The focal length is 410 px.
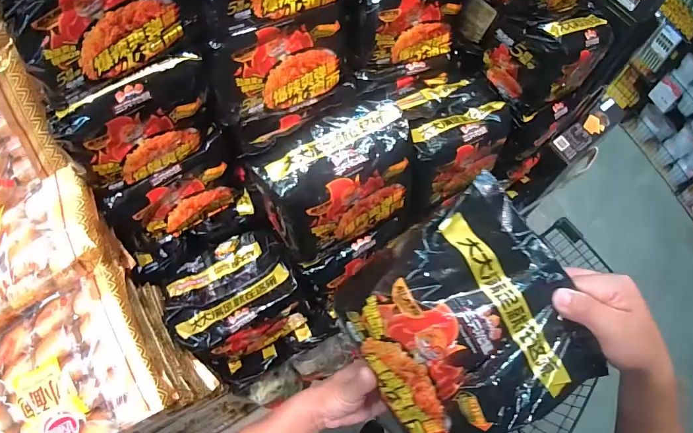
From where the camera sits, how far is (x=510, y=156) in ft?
2.210

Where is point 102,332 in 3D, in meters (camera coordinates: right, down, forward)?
(-0.293, 0.132, 0.405)

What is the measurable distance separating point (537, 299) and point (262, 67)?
1.361 ft

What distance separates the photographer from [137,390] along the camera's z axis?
15.06 inches

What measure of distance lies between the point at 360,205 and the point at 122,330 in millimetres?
346

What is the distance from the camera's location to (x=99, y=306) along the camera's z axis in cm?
41.3

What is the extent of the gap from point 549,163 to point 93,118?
838 millimetres

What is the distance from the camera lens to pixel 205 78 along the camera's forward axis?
454 mm

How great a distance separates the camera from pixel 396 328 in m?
0.335

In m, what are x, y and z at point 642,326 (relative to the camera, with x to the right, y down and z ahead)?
(0.241, 0.090, 0.260)

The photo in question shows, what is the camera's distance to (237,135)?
540mm

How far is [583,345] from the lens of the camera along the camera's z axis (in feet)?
0.966

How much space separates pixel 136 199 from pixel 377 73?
1.316 feet

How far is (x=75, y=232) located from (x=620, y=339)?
1.886 feet

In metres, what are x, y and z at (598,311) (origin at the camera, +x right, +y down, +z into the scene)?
(0.203, 0.077, 0.277)

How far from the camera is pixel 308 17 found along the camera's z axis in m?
0.481

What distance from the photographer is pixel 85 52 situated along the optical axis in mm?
327

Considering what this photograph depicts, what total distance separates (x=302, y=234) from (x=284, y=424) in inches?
9.62
